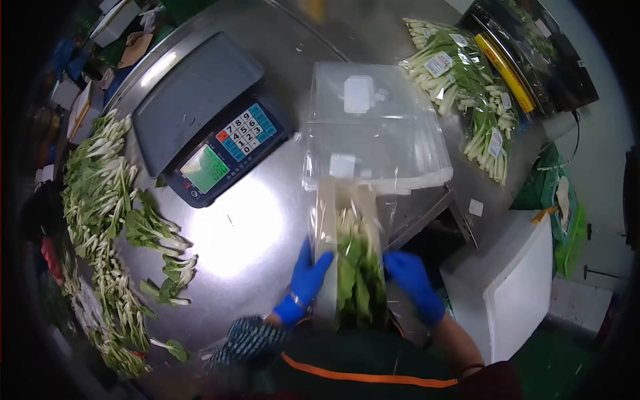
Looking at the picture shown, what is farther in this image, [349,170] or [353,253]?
[349,170]

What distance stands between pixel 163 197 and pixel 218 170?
0.243m

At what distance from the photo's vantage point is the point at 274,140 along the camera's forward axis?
1.428 ft

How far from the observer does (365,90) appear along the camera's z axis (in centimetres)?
46.0

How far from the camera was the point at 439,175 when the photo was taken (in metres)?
0.467

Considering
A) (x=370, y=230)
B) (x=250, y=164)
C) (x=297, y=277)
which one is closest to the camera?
(x=297, y=277)

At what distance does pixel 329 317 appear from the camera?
0.320 meters

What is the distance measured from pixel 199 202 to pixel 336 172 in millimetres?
335

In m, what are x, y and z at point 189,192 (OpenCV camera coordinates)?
(-0.320, -0.013, 0.393)

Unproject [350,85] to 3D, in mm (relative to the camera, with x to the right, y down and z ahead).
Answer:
(58, -286, 463)

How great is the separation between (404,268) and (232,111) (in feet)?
1.485

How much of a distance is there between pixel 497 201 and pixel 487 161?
0.429ft

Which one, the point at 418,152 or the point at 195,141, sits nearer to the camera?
the point at 195,141

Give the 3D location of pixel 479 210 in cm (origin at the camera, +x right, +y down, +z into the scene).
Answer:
(44.3, 3.7, 47.9)

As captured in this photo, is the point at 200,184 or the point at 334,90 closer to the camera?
the point at 200,184

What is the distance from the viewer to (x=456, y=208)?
49.4cm

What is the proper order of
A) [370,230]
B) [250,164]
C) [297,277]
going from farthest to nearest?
[250,164]
[370,230]
[297,277]

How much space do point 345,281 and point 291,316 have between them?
109 millimetres

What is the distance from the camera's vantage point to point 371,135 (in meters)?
0.461

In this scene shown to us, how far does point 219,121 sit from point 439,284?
907 mm

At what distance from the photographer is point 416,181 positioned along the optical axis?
0.466 m

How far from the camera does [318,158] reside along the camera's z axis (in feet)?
1.520

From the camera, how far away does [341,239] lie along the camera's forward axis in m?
0.366
